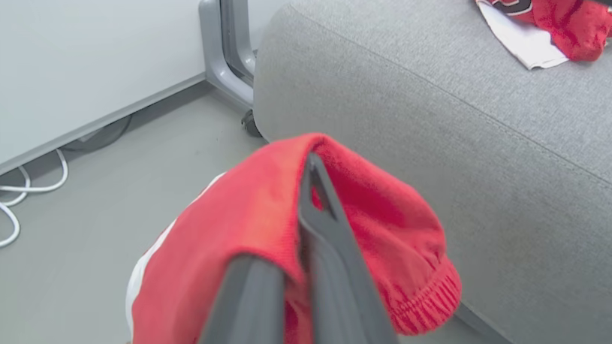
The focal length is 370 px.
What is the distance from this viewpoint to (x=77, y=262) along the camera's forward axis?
1.857 feet

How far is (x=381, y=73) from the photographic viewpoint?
0.396 metres

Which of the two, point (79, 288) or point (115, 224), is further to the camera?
point (115, 224)

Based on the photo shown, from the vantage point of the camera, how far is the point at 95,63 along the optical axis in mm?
592

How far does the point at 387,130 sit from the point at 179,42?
19.23 inches

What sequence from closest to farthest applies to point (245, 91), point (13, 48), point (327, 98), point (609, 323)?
point (609, 323), point (327, 98), point (13, 48), point (245, 91)

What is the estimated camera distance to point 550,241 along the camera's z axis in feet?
1.069

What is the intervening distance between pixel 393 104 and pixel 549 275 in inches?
8.57

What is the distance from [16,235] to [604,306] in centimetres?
76.7

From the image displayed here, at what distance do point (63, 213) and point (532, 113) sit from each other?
0.691 metres

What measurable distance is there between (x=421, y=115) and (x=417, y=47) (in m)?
0.079

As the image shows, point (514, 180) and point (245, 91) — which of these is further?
point (245, 91)

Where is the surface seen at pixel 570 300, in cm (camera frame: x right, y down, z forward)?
(24.1, 11.7, 33.7)

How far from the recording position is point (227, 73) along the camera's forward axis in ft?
2.565

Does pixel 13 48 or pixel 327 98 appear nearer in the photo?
pixel 327 98

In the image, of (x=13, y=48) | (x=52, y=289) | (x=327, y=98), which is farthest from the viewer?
(x=52, y=289)

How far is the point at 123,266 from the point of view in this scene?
56.9 centimetres

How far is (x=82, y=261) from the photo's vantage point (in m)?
0.566

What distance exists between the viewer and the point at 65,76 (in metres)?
0.568

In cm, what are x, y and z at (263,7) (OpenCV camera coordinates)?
(-9.4, -37.2, 80.1)

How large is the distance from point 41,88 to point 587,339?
0.768 meters

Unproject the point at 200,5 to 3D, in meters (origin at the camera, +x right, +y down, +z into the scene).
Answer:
(-0.200, -0.318, 0.673)

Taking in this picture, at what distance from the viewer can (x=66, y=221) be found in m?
0.607
